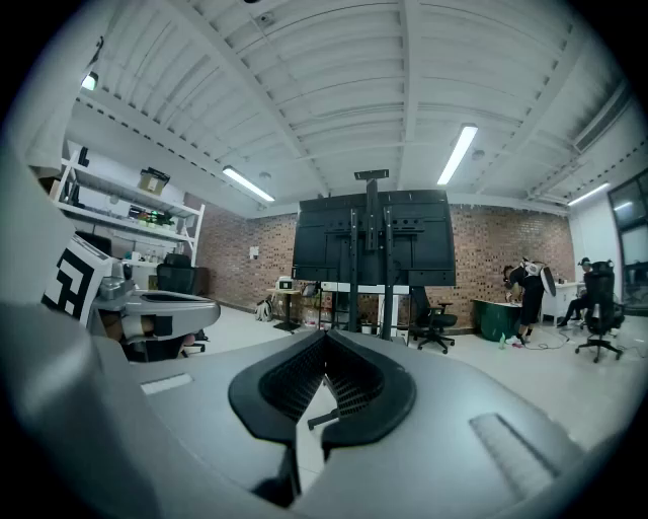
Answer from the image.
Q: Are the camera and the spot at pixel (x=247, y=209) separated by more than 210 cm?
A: Yep.
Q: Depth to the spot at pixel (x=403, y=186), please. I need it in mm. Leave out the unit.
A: 2598
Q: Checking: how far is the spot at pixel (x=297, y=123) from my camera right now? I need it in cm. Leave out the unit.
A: 151.7
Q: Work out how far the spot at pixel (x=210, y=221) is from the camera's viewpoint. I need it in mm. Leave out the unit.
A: 4220
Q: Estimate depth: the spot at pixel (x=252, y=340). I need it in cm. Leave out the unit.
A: 194.5
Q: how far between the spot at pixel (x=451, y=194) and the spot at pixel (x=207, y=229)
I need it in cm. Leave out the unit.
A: 662.3
